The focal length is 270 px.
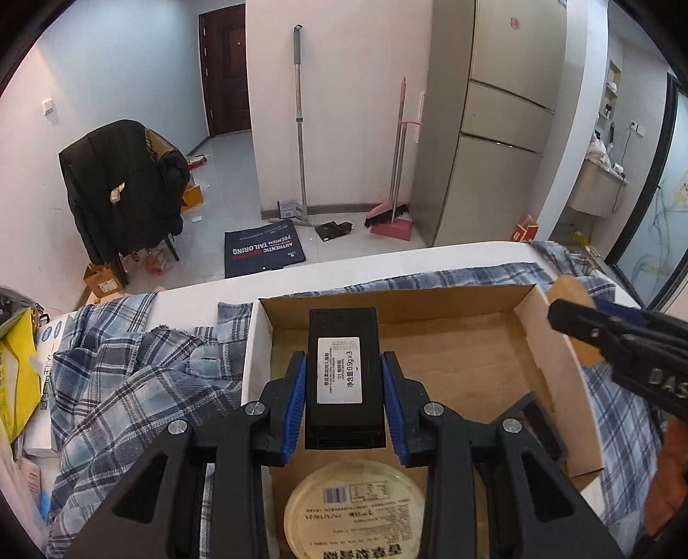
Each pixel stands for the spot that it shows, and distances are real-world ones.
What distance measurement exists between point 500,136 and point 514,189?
32.3 cm

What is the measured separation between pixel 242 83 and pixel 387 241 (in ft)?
11.012

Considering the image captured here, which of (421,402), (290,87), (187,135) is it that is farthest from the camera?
(187,135)

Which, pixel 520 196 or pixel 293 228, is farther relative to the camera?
pixel 293 228

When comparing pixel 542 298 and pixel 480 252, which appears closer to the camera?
pixel 542 298

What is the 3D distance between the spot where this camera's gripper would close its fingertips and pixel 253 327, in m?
0.062

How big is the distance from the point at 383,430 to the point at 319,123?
1446 millimetres

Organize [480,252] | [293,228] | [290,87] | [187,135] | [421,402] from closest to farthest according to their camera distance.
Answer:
[421,402] → [480,252] → [290,87] → [293,228] → [187,135]

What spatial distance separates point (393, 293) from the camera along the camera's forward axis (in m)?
0.184

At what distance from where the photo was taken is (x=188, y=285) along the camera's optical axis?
1.221 m

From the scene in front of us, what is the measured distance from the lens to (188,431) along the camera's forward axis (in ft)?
0.194

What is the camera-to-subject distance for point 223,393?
16.2 centimetres

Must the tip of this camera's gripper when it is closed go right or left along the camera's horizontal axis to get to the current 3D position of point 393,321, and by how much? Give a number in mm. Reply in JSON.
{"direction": "right", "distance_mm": 40}

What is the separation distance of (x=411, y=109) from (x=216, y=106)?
331.4cm

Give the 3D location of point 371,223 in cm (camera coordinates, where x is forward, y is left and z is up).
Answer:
(145.9, -15.8, 37.9)

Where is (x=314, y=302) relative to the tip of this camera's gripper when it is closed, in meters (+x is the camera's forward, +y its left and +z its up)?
(0.051, 0.020, 0.026)

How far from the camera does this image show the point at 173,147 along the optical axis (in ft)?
2.879

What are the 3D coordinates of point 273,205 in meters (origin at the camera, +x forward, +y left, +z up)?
(1.556, 0.441, 0.529)

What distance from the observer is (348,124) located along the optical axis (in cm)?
120.5

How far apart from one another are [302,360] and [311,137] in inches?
56.08

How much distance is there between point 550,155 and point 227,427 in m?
1.798

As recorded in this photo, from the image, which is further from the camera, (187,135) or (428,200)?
(187,135)

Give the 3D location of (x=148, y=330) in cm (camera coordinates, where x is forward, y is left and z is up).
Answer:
(20.1, 18.7, -3.9)

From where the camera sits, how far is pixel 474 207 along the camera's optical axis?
115.5 cm

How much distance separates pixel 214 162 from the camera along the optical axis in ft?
7.945

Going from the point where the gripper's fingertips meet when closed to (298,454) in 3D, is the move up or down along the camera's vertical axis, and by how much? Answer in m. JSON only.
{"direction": "down", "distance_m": 0.069}

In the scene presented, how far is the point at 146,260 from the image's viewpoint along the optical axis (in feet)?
4.173
